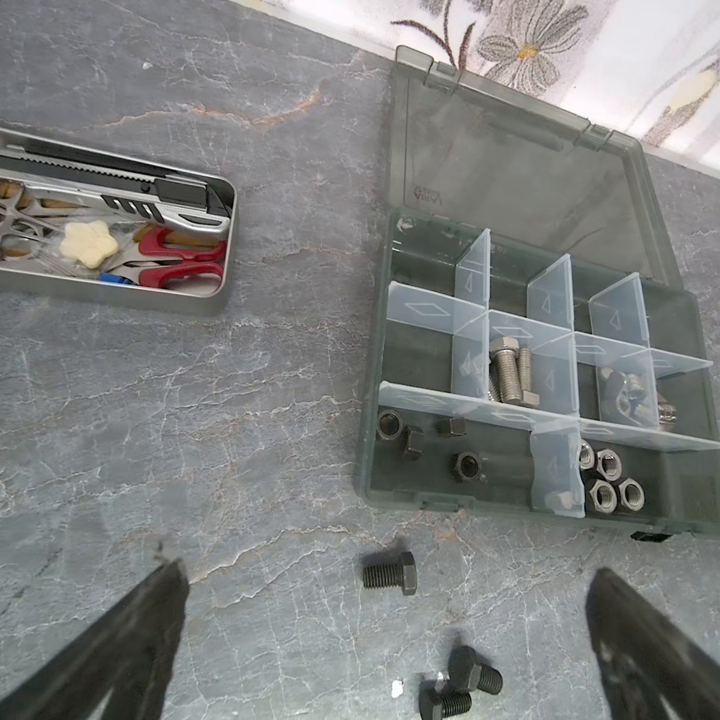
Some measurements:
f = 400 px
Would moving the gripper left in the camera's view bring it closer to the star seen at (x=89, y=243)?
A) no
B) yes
B

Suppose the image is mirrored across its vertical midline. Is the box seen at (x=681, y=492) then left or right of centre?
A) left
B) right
A

